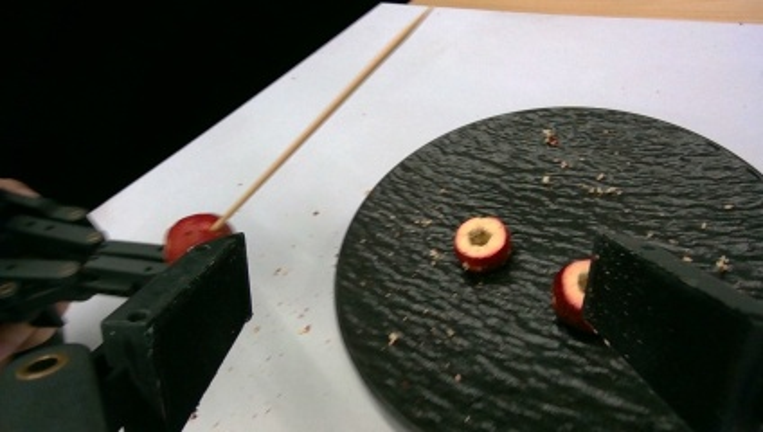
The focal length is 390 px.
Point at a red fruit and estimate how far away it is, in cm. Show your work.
Position in the image: (571, 279)
Edges: (571, 262), (573, 327)
Size in the image = √((573 − 571)² + (327 − 262)²) = 65 px
Real size ≈ 2.8 cm
Depth = focal length × real size ÷ size in the image = 390 × 2.8 ÷ 65 = 16.8 cm
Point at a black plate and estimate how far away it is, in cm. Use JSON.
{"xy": [486, 368], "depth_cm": 17.2}
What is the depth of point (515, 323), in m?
0.183
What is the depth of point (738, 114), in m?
0.224
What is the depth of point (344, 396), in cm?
20.0
